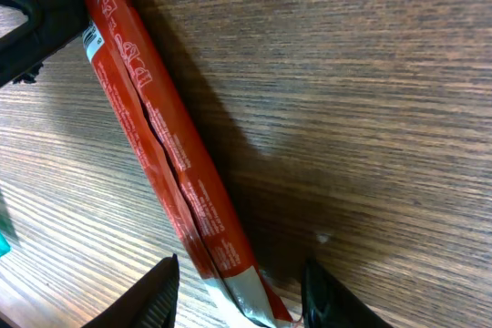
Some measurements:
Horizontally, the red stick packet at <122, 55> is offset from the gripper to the left.
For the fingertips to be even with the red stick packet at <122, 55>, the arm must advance 0.019 metres.
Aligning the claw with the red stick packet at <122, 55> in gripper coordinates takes 0.034 metres left and 0.064 metres up.
